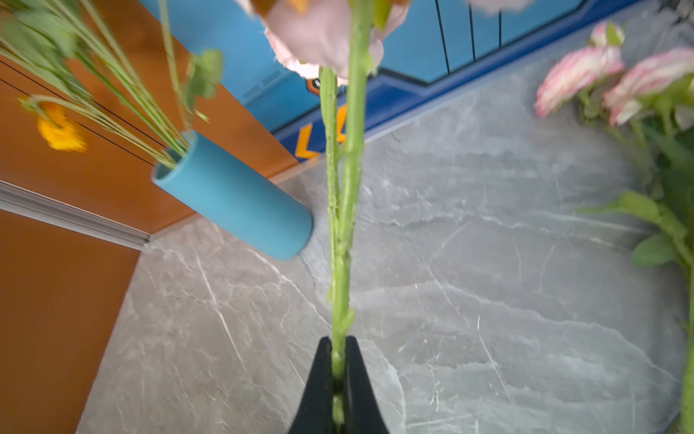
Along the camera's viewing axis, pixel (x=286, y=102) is 42.4 cm out.
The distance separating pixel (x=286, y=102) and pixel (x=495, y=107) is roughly 32.5 cm.
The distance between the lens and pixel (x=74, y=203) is 63.3 cm.
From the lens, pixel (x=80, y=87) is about 23.9 cm away.
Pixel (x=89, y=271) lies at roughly 66.5 cm from the camera.
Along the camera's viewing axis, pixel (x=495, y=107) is 34.1 cm out.
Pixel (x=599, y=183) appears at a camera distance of 24.7 cm.
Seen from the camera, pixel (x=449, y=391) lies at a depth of 24.0 cm.
